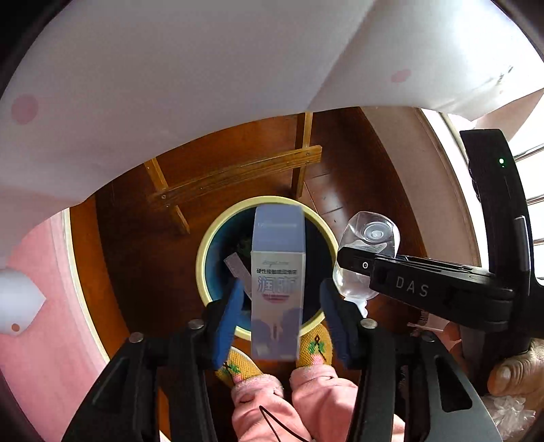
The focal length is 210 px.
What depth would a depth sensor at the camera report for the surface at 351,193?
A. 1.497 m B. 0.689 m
B.
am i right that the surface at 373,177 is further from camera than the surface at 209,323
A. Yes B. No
A.
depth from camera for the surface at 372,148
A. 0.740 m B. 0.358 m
A.
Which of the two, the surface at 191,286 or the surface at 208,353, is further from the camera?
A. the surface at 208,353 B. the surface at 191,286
B.
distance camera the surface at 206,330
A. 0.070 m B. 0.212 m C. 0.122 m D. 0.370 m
A.
